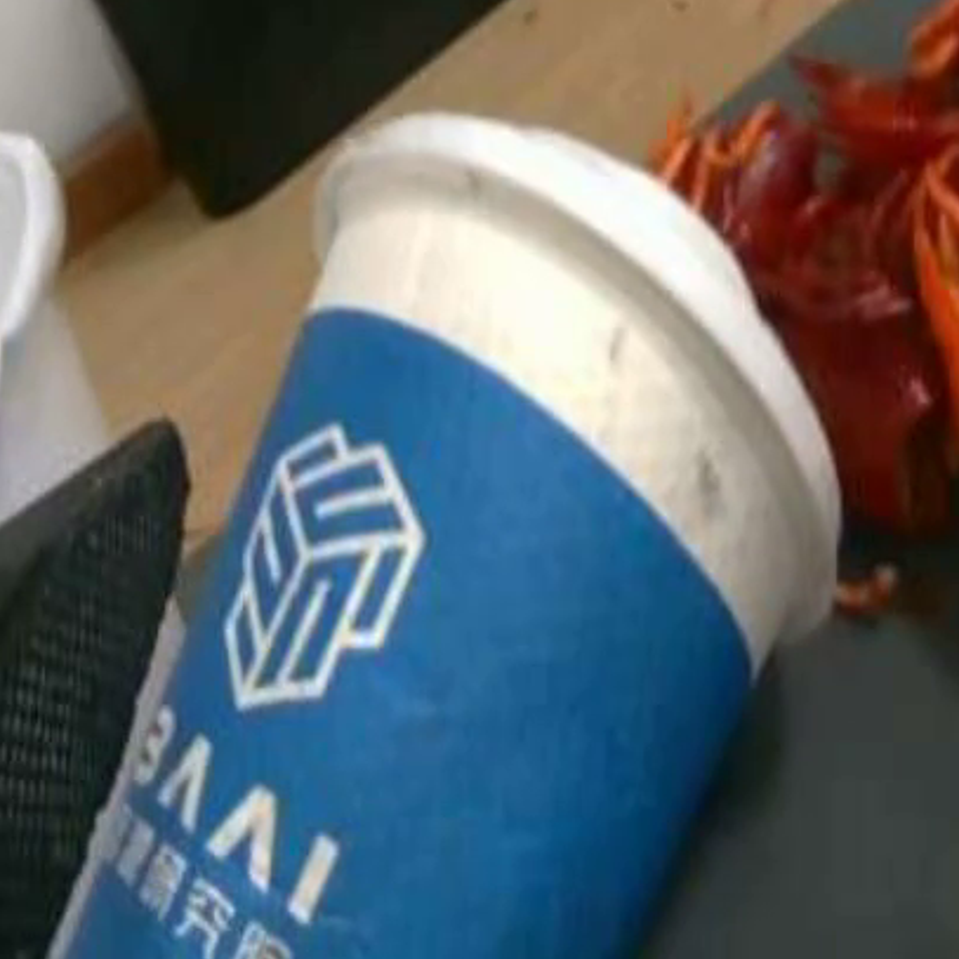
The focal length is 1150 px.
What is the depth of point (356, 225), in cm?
16.2
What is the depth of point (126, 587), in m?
0.11
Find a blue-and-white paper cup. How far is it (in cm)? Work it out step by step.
Pixel: (533, 517)
Endpoints: (201, 612), (704, 785)
Size in pixels = √((704 − 201)² + (785 − 612)²) = 532 px
Actual size ≈ 6.8 cm
Depth = focal length × actual size ÷ size in pixels = 1150 × 6.8 ÷ 532 = 14.7 cm
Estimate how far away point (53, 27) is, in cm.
42.4
